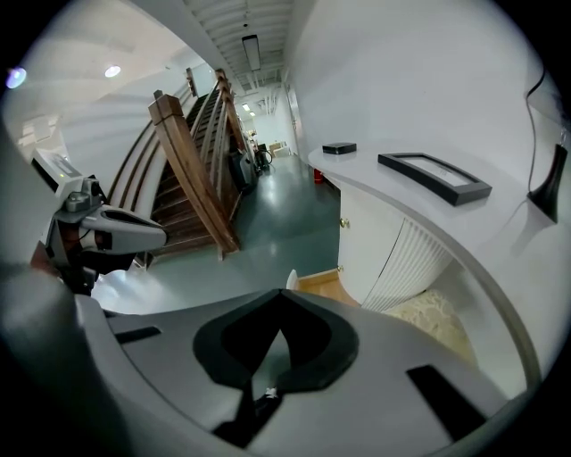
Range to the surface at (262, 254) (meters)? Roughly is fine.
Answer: 1.13 m from the camera.
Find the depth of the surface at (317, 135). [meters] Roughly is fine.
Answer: I'd estimate 1.79 m.
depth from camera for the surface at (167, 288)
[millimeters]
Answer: 968 mm from the camera.
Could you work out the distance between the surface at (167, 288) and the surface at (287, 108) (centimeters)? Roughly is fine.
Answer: I get 459 cm.
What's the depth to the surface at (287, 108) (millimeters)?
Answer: Roughly 3103 mm from the viewpoint.
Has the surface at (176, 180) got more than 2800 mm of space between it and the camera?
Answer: No.
